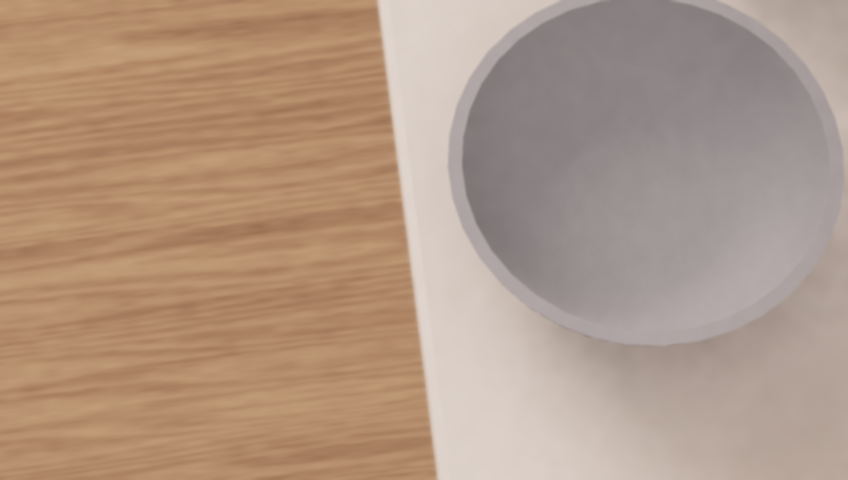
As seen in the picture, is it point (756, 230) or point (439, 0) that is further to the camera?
point (439, 0)

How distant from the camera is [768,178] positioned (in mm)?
405

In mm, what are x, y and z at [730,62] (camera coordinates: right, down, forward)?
(68, -39, 408)

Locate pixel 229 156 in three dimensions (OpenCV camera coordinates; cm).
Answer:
(-11.5, -5.0, 109.7)

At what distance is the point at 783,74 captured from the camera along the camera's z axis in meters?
0.400

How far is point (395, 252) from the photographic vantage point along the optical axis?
1072 mm

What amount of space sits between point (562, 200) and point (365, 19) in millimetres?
735

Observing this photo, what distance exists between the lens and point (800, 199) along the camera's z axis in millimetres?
396

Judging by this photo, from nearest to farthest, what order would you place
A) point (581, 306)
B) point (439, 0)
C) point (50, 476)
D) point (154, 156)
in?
point (581, 306), point (439, 0), point (50, 476), point (154, 156)

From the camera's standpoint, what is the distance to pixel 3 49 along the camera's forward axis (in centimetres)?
112.6

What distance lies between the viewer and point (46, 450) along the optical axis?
3.379ft

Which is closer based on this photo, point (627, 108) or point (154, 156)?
point (627, 108)

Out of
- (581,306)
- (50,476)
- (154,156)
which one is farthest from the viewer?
(154,156)

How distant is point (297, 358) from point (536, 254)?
65.6 cm

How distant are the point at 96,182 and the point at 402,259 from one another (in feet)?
0.616

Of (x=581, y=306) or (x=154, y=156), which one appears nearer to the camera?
(x=581, y=306)

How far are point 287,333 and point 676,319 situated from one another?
26.67 inches

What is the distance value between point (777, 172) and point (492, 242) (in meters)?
0.066

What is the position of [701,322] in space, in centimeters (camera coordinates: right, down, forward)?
(5.8, 1.7, 38.4)

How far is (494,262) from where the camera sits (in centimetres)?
38.1

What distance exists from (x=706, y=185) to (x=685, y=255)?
0.69 inches

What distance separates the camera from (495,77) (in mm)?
400

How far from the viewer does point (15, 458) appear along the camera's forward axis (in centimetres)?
102.8
